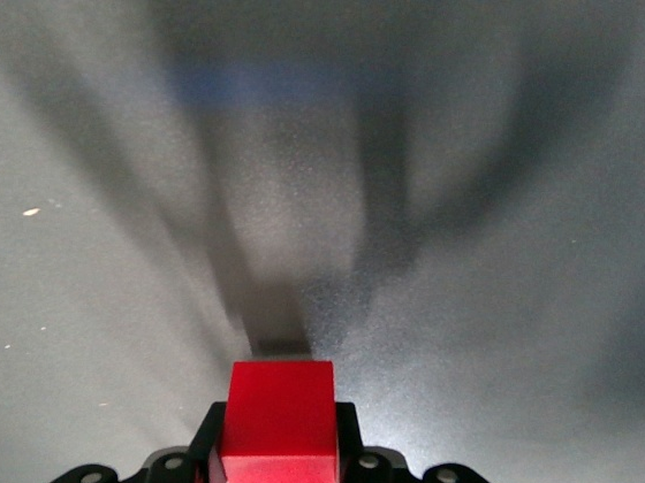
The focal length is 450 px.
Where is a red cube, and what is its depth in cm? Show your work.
Pixel: (280, 430)
Opposite edges: (224, 431), (336, 431)
Size in pixels = 336 − 224 = 112 px
True size ≈ 3.3 cm
Depth = focal length × true size / size in pixels = 450 × 3.3 / 112 = 13.3 cm
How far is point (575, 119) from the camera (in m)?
0.109
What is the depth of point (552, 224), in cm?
13.4
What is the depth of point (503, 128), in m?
0.110
